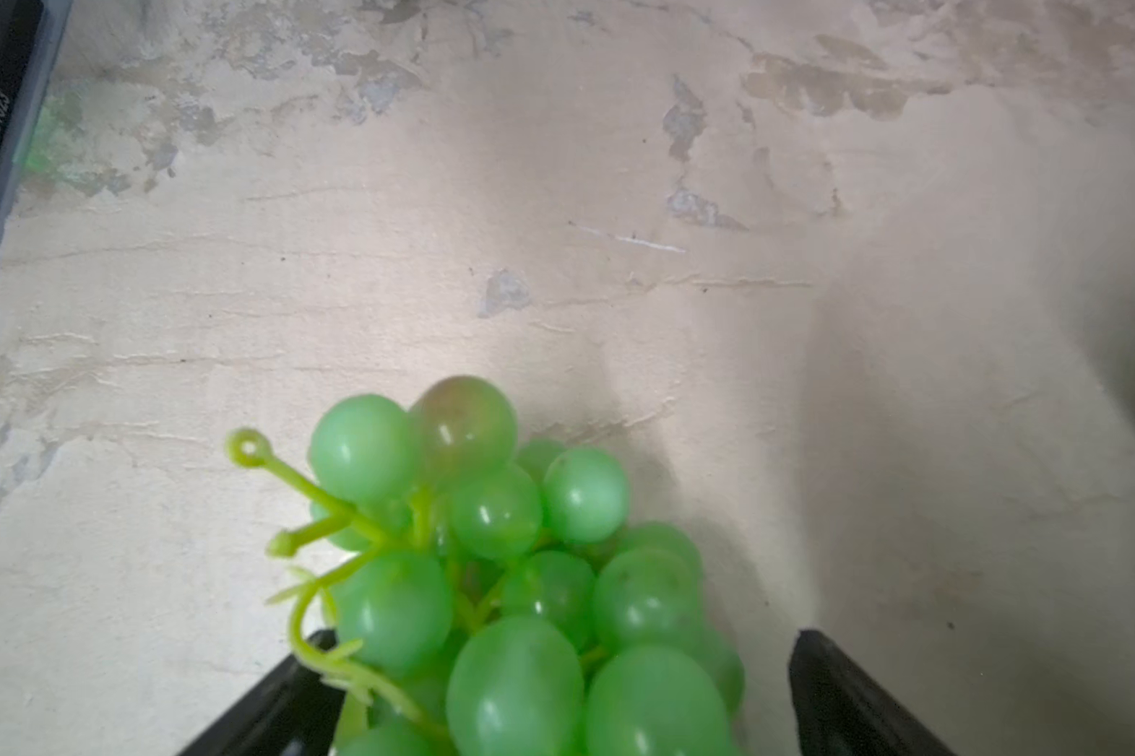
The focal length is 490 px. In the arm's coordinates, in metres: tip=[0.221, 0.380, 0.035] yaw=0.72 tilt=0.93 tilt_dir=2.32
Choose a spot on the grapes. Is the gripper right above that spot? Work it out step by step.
Grapes: pixel (521, 681)
Where the gripper would land: (563, 666)
Offset right in the image ≈ -0.004 m
Offset up in the image ≈ 0.000 m
Image right, in the arm's axes = (cos(yaw), sin(yaw)) = (cos(0.72), sin(0.72)) = (0.752, 0.659)
Image up, in the arm's axes = (-sin(yaw), cos(yaw)) = (-0.659, 0.752)
Move = offset right × image right + offset up × image up = -0.004 × (0.752, 0.659) + 0.000 × (-0.659, 0.752) = (-0.003, -0.003) m
New position = tip + move = (0.221, 0.380) + (-0.003, -0.003) = (0.218, 0.377) m
Distance to move = √((-0.003)² + (-0.003)²) = 0.004 m
Lined up (within 0.02 m)? 0.004 < 0.02, so yes
